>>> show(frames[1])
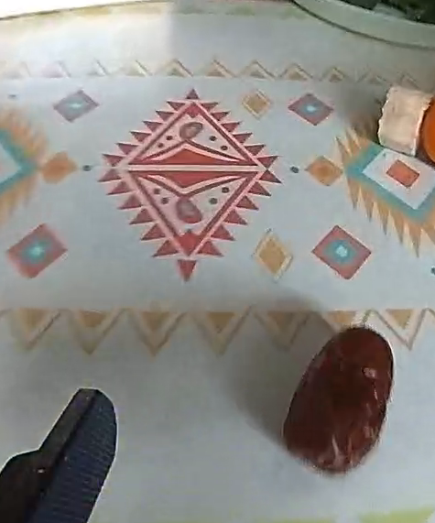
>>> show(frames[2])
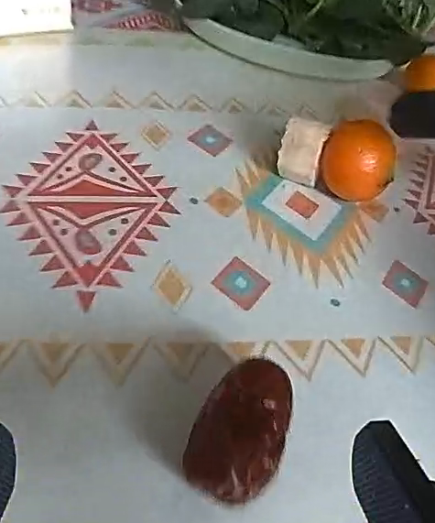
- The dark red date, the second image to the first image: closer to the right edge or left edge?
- Right edge.
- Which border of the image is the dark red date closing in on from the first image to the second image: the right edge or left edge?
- Left edge.
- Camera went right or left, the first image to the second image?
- Right.
